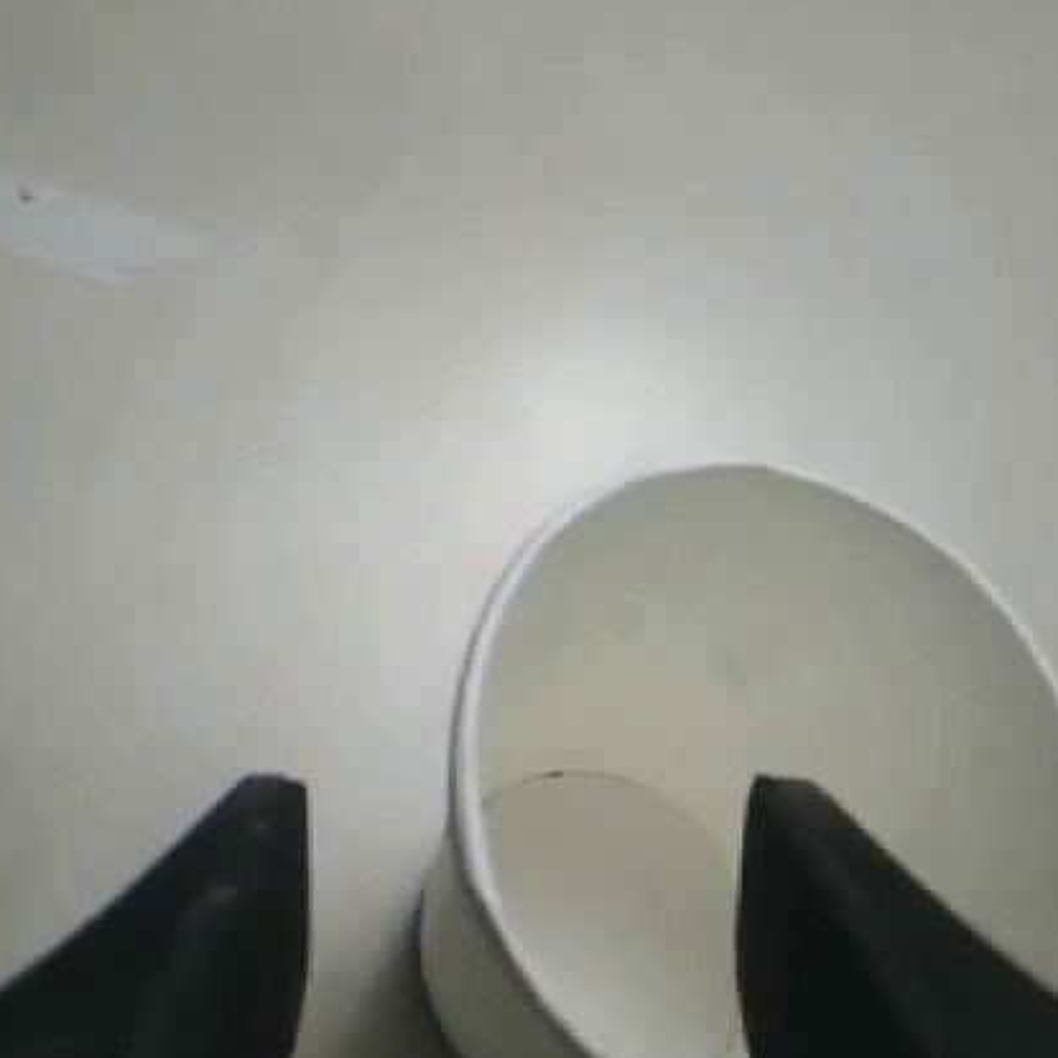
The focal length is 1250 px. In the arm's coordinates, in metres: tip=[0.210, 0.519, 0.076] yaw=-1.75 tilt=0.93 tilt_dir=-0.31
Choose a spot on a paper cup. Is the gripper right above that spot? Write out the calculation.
Paper cup: pixel (702, 661)
Going straight down, the gripper lands at: (431, 1017)
Gap right in the image ≈ 0.032 m
Gap up in the image ≈ 0.043 m
Image right, in the arm's axes = (cos(yaw), sin(yaw)) = (cos(-1.75), sin(-1.75)) = (-0.178, -0.984)
Image up, in the arm's axes = (-sin(yaw), cos(yaw)) = (0.984, -0.178)
Move = gap right × image right + gap up × image up = 0.032 × (-0.178, -0.984) + 0.043 × (0.984, -0.178) = (0.037, -0.039) m
Target = tip + move = (0.210, 0.519) + (0.037, -0.039) = (0.247, 0.480) m
Length of the move = √(0.037² + (-0.039)²) = 0.054 m
Lined up (within 0.02 m)? 0.054 ≥ 0.02, so no
